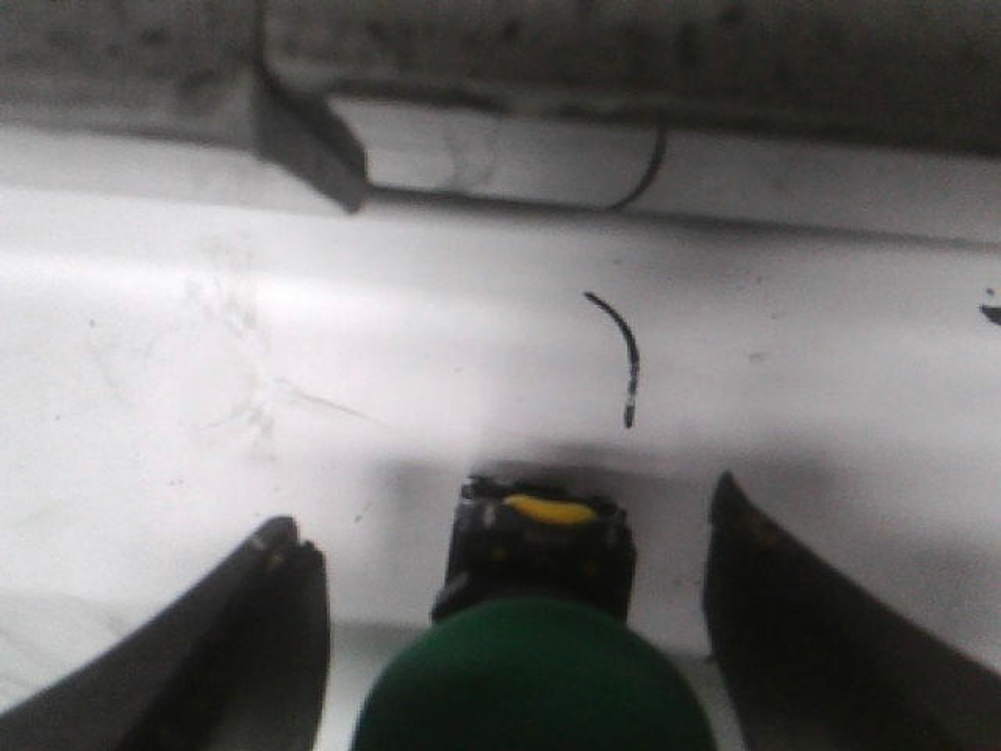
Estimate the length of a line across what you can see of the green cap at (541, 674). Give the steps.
Actual span ≈ 3.1 cm
Endpoints: (383, 674), (678, 674)
Apparent span = 678 - 383 = 295 px
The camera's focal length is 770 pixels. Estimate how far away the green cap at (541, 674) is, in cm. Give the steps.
Distance = focal length * actual span / apparent span = 770 * 3.1 / 295 = 8.1 cm
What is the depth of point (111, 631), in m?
0.155
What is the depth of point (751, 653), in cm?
10.0
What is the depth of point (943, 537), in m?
0.153
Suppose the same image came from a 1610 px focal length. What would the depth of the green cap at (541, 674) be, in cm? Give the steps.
Distance = focal length * actual span / apparent span = 1610 * 3.1 / 295 = 16.9 cm
